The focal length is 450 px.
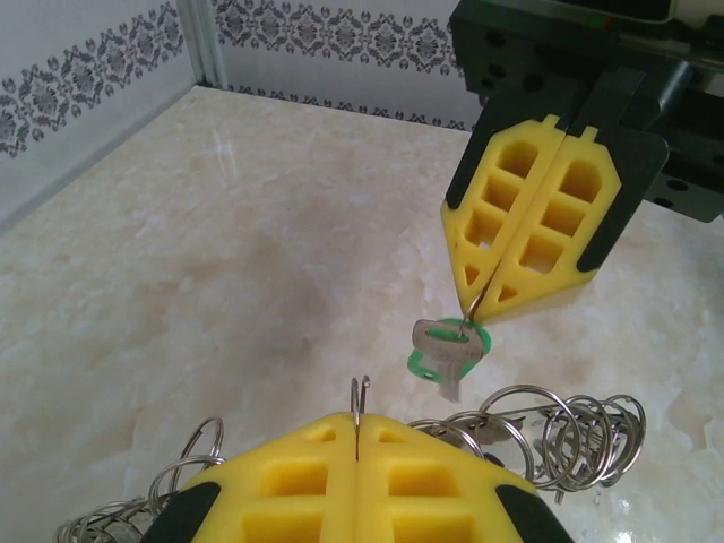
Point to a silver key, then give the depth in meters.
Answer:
(448, 352), 0.151 meters

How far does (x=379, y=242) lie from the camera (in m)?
0.442

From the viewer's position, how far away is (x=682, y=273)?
415mm

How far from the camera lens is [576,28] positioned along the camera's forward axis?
0.127m

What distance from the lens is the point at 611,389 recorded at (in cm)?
33.2

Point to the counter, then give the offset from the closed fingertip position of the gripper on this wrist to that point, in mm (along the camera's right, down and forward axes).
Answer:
[225, 250], offset (-126, -58, 339)

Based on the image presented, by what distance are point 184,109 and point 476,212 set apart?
607 mm

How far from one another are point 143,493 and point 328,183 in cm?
35.0

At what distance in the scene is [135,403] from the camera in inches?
12.71

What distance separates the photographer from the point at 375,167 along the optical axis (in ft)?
1.745

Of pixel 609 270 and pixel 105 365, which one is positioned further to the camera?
pixel 609 270

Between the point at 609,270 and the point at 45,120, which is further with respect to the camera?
the point at 45,120

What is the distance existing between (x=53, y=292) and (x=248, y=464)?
412 millimetres

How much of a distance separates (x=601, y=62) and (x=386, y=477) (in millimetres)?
124

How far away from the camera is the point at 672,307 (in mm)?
387

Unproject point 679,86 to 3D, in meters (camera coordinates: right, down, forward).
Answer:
(0.086, -0.050, 0.116)

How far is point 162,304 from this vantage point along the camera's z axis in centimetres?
38.6

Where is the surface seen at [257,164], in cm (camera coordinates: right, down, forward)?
(-11.7, -13.3, 53.6)

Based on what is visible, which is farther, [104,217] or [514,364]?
[104,217]
